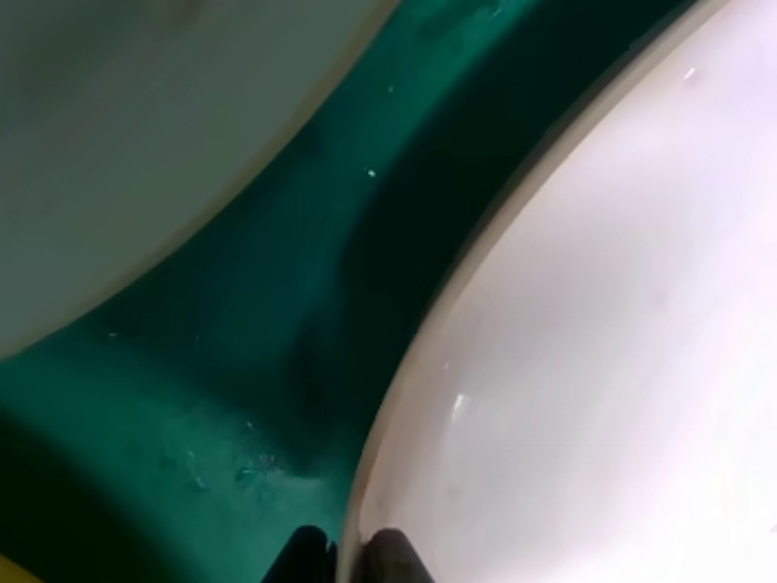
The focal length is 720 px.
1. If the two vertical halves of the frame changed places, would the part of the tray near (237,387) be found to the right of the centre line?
yes
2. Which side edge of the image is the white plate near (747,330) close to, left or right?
right
